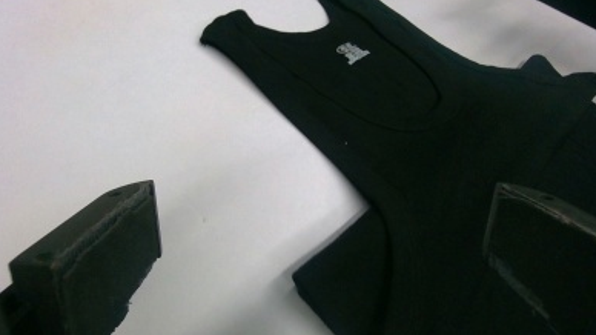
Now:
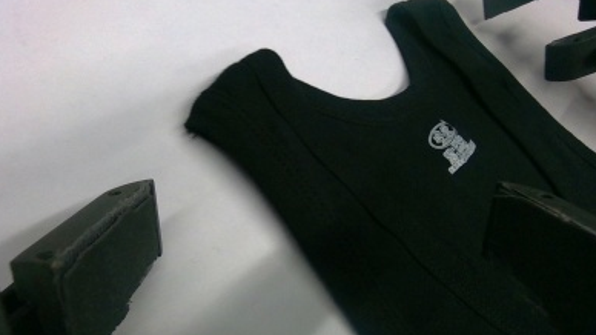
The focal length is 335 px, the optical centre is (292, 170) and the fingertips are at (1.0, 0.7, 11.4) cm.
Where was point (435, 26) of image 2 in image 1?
out of view
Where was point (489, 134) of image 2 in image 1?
[381, 47]
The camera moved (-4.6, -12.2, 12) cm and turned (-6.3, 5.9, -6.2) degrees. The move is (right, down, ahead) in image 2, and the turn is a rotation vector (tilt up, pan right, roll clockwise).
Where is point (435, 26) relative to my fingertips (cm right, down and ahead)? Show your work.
Same point in image 1: out of view, so can't triangulate
Depth ≈ 21.6 cm
Right of the camera = (x - centre x) · depth / focal length = (435 - 292) · 21.6 / 335 = 9.2 cm
Down from the camera = (y - centre y) · depth / focal length = (26 - 170) · 21.6 / 335 = -9.3 cm
Offset = (right, down, depth) - fingertips = (9.2, -9.3, 21.6) - (1.0, 0.7, 11.4) = (8.2, -10.0, 10.2) cm
Between the fingers? no
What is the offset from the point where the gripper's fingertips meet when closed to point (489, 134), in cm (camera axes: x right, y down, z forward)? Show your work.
Same point in image 1: (381, 47)
Lens distortion: small
Corrected for the turn = (381, 47) rotated by (6.3, -5.9, 6.2) degrees = (363, 16)
Disparity in x = 363 - 489 = -126 px
Pixels from centre = 363 - 292 = 71 px
Depth = (focal length · move right - pixels from centre · move ahead) / disparity = (335 · (-4.6) - 71 · 12) / (-126) = (-1541 - 852) / (-126) = -2393 / (-126) = 19.0 cm
Right of the camera = (x - centre x) · depth / focal length = (489 - 292) · 19.0 / 335 = 11.2 cm
Down from the camera = (y - centre y) · depth / focal length = (134 - 170) · 19.0 / 335 = -2.0 cm
Offset = (right, down, depth) - fingertips = (11.2, -2.0, 19.0) - (1.0, 0.7, 11.4) = (10.2, -2.7, 7.6) cm
Between the fingers? no
